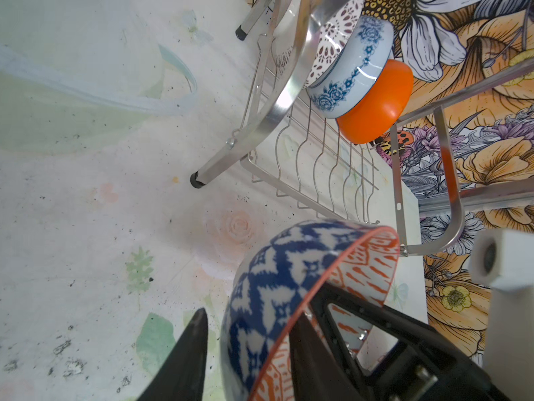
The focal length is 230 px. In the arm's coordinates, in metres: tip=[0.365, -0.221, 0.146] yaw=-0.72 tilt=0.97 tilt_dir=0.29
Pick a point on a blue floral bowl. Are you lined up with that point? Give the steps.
Blue floral bowl: at (345, 82)
Where the gripper would land if it went straight down: (153, 296)
Offset right in the picture ≈ 0.152 m
Offset up in the picture ≈ 0.208 m
Picture right, in the arm's axes = (cos(yaw), sin(yaw)) = (cos(-0.72), sin(-0.72)) = (0.752, -0.659)
Picture up, in the arm's axes = (-sin(yaw), cos(yaw)) = (0.659, 0.752)
Move = offset right × picture right + offset up × picture up = 0.152 × (0.752, -0.659) + 0.208 × (0.659, 0.752) = (0.251, 0.056) m
Goal = tip + move = (0.365, -0.221) + (0.251, 0.056) = (0.616, -0.165) m
Length of the move = √(0.251² + 0.056²) = 0.257 m
Lined up (within 0.02 m)? 0.257 ≥ 0.02, so no
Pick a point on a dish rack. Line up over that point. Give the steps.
Dish rack: at (332, 187)
Where the gripper would land if it went straight down: (153, 296)
Offset right in the picture ≈ 0.285 m
Offset up in the picture ≈ 0.149 m
Picture right, in the arm's axes = (cos(yaw), sin(yaw)) = (cos(-0.72), sin(-0.72)) = (0.752, -0.659)
Picture up, in the arm's axes = (-sin(yaw), cos(yaw)) = (0.659, 0.752)
Move = offset right × picture right + offset up × picture up = 0.285 × (0.752, -0.659) + 0.149 × (0.659, 0.752) = (0.313, -0.076) m
Goal = tip + move = (0.365, -0.221) + (0.313, -0.076) = (0.678, -0.297) m
Length of the move = √(0.313² + (-0.076)²) = 0.322 m
Already lined up (within 0.02 m)? 0.322 ≥ 0.02, so no
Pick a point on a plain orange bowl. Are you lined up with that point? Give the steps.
Plain orange bowl: at (365, 123)
Where the gripper would land if it went straight down: (153, 296)
Offset right in the picture ≈ 0.195 m
Offset up in the picture ≈ 0.178 m
Picture right, in the arm's axes = (cos(yaw), sin(yaw)) = (cos(-0.72), sin(-0.72)) = (0.752, -0.659)
Picture up, in the arm's axes = (-sin(yaw), cos(yaw)) = (0.659, 0.752)
Move = offset right × picture right + offset up × picture up = 0.195 × (0.752, -0.659) + 0.178 × (0.659, 0.752) = (0.264, 0.005) m
Goal = tip + move = (0.365, -0.221) + (0.264, 0.005) = (0.629, -0.216) m
Length of the move = √(0.264² + 0.005²) = 0.264 m
Lined up (within 0.02 m)? 0.264 ≥ 0.02, so no
